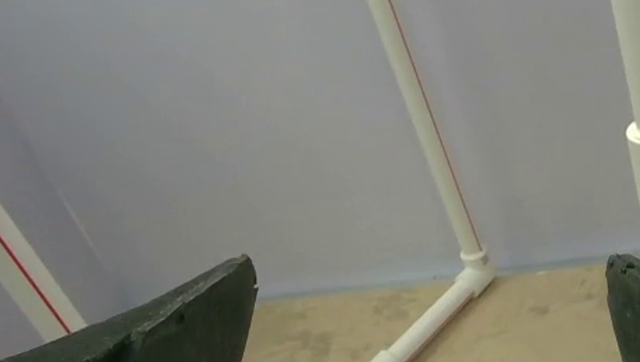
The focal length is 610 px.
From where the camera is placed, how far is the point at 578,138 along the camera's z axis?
2.077 ft

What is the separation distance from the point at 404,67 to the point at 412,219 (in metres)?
0.237

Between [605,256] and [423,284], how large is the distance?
22.9 cm

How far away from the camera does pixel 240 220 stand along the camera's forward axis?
2.976ft

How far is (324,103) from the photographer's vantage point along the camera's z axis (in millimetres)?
746

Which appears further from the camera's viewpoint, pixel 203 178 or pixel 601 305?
pixel 203 178

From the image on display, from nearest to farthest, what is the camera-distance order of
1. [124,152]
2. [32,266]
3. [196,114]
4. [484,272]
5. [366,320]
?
[32,266], [484,272], [366,320], [196,114], [124,152]

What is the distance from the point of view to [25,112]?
3.210ft

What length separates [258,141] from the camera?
82.1 cm

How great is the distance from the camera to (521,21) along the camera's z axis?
59.6 cm

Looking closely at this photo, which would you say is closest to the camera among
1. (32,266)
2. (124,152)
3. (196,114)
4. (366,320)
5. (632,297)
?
(632,297)

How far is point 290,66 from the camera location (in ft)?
2.431

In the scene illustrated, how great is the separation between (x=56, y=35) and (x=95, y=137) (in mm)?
151

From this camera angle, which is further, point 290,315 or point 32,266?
point 290,315

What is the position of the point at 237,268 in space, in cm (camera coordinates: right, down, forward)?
(-1.7, 1.9, 14.0)

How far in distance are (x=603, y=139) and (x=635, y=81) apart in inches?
18.15

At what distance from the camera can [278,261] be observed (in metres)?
0.916

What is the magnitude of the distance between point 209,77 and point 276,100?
0.095 m

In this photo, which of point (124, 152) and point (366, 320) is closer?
point (366, 320)

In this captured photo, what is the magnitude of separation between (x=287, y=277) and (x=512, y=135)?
16.49 inches

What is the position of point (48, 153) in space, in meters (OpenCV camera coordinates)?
(-0.404, -0.043, 1.007)

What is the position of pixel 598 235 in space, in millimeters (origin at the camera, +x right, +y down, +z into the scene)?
(332, 68, 680)

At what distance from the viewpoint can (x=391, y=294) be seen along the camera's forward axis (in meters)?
0.784
